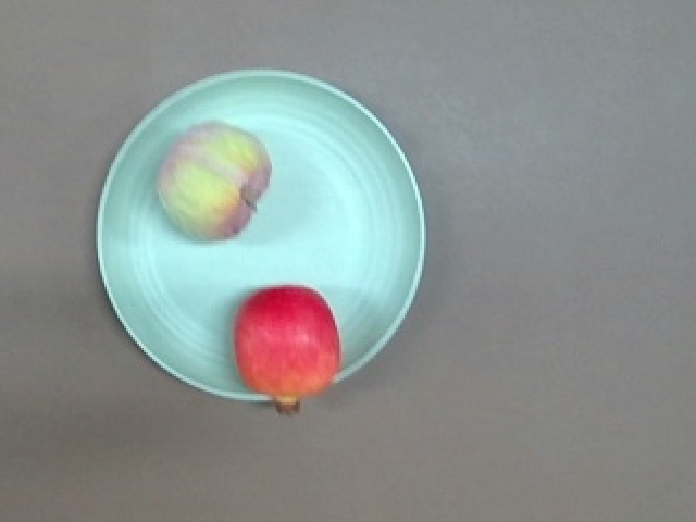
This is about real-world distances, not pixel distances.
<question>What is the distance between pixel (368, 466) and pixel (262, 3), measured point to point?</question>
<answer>~34.0 cm</answer>
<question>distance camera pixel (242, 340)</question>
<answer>It's 54.9 cm away.</answer>
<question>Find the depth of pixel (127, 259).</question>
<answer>58.0 cm.</answer>
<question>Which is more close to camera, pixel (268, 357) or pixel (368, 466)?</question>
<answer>That would be pixel (268, 357).</answer>
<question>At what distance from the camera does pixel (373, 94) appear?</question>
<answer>60.3 cm, roughly.</answer>
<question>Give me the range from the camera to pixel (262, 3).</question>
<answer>It's 59.0 cm away.</answer>
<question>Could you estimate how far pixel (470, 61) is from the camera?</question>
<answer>Looks like 60.8 cm.</answer>
